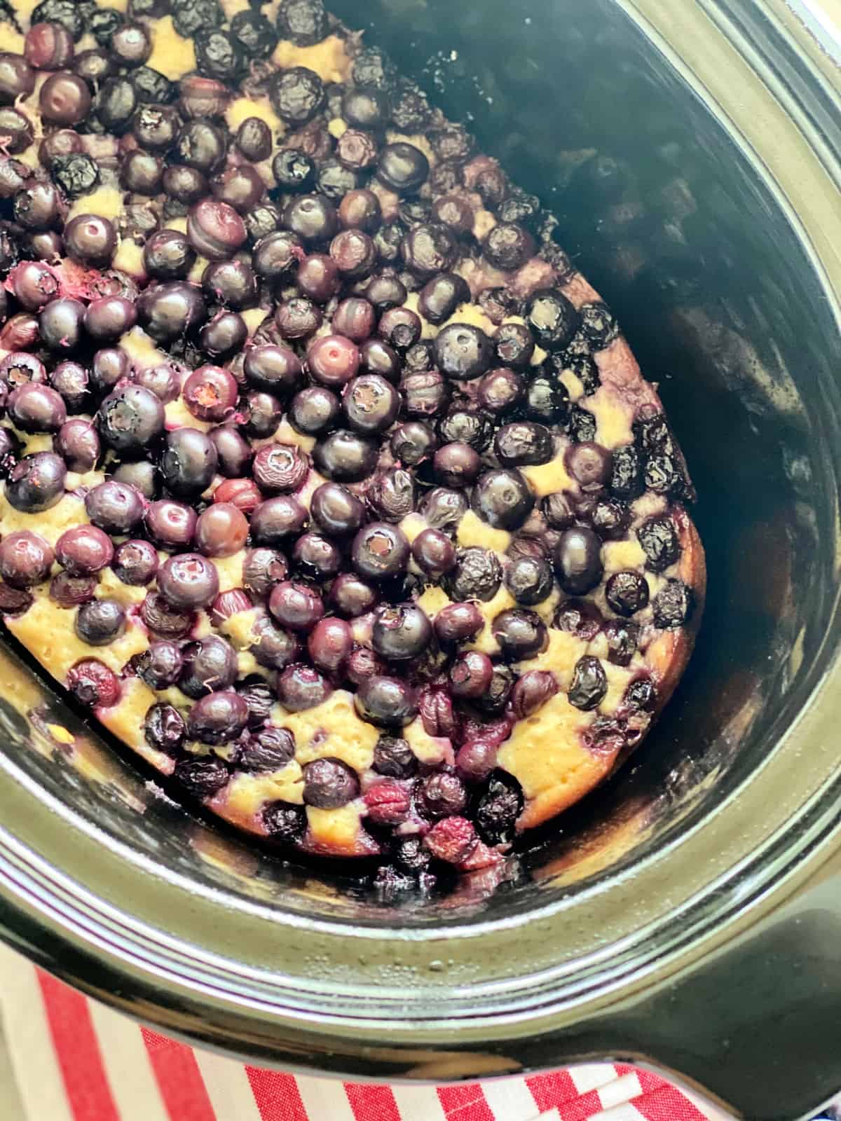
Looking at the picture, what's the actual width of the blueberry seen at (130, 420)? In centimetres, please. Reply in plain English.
The width across the blueberry seen at (130, 420) works out to 1.5 centimetres.
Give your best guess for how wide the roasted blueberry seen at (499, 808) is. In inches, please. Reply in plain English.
The roasted blueberry seen at (499, 808) has a width of 0.4 inches.
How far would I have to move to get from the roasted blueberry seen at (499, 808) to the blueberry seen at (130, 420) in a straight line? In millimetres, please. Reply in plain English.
The Euclidean distance from the roasted blueberry seen at (499, 808) to the blueberry seen at (130, 420) measures 117 millimetres.
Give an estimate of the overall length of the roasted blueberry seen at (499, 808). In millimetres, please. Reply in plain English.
The overall length of the roasted blueberry seen at (499, 808) works out to 16 millimetres.
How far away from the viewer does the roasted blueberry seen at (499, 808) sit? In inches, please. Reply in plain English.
Measured from the camera, the roasted blueberry seen at (499, 808) is 12.2 inches away.
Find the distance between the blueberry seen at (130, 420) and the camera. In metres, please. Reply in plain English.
The blueberry seen at (130, 420) appears at a camera distance of 0.308 metres.
